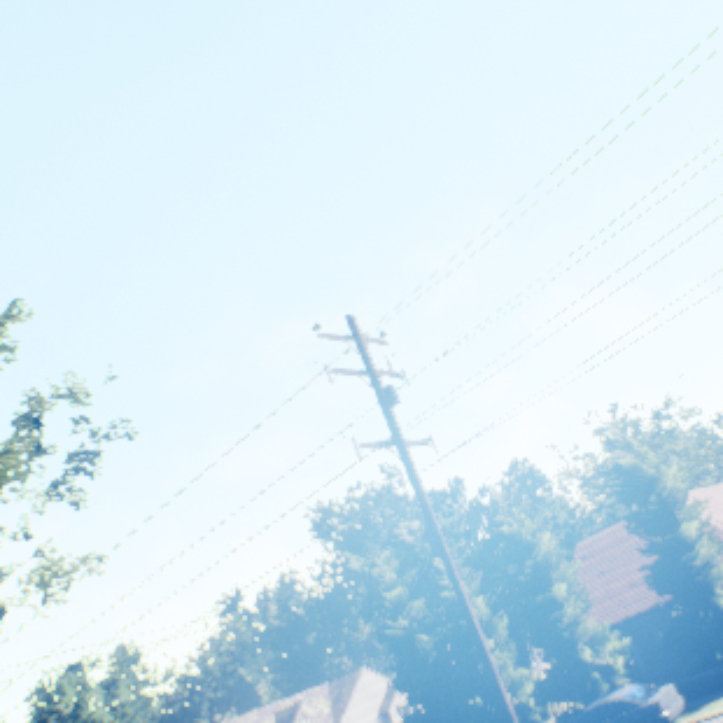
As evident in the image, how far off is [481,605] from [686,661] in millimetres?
9329

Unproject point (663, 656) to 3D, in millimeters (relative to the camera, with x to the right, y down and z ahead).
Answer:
(12925, 12712, 29182)

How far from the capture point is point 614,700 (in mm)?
22229

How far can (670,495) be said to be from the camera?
1042 inches

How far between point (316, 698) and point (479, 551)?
37.4m

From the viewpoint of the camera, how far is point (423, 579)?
3933cm

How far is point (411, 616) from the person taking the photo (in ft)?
120

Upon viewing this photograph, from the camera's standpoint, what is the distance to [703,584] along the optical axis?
25.2 metres

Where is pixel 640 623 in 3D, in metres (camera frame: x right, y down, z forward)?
(12.18, 11.55, 30.02)

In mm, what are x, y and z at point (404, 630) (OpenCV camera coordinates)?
(2303, 13239, 35209)

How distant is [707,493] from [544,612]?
13.5 meters

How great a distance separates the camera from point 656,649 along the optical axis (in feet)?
96.5

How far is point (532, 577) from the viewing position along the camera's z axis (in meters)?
30.4

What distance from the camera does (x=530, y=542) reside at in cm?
3096

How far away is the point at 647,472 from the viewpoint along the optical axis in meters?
27.4
